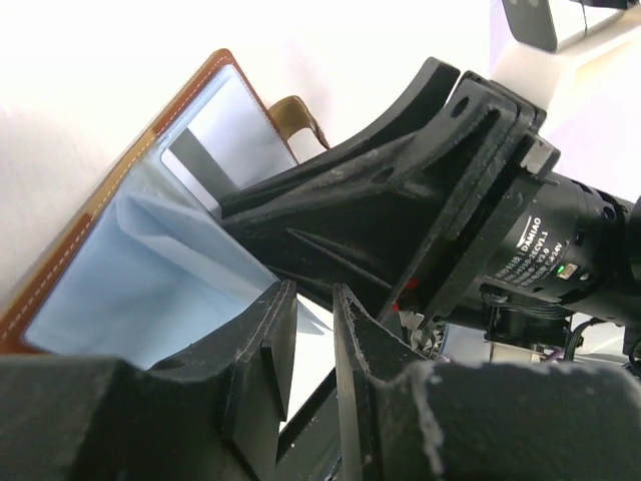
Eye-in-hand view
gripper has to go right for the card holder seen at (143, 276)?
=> nope
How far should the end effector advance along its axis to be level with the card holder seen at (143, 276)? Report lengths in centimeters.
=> The remaining forward travel before the fingers are even with the card holder seen at (143, 276) is 0.9 cm.
